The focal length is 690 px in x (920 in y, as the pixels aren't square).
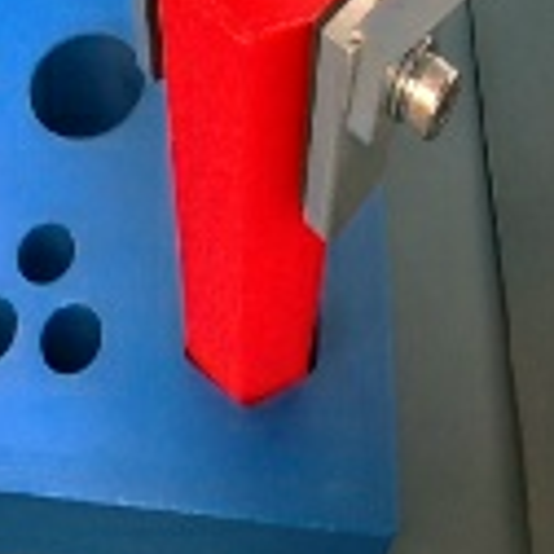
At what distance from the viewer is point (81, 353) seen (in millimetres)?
216

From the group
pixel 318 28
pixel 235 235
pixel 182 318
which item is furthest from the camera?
pixel 182 318

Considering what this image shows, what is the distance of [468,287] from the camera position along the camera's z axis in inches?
10.95

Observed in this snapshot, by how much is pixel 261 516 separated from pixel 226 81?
0.10m

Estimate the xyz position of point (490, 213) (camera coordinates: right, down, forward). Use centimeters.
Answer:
(8.9, -2.0, 29.6)

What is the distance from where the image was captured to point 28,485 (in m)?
0.18

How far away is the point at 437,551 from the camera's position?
0.760 feet

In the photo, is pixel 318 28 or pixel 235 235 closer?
pixel 318 28

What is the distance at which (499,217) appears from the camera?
0.935ft

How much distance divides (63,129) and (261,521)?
15.4 cm

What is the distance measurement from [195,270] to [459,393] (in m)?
0.13

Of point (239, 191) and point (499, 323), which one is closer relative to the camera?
point (239, 191)

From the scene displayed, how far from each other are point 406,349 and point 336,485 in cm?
8.6

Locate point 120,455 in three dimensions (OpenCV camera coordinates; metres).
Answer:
(-0.043, 0.036, 0.185)

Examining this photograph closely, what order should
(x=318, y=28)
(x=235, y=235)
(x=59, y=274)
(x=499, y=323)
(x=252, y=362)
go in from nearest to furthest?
(x=318, y=28) → (x=235, y=235) → (x=252, y=362) → (x=59, y=274) → (x=499, y=323)

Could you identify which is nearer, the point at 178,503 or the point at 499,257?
the point at 178,503

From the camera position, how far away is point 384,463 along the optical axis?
7.54 inches

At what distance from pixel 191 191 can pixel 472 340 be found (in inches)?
6.16

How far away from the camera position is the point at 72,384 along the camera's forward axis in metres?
0.19

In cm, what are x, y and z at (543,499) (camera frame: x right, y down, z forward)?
(8.6, 5.4, 23.1)

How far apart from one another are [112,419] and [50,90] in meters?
0.12

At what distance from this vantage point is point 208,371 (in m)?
0.19

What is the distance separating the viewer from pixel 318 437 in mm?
193
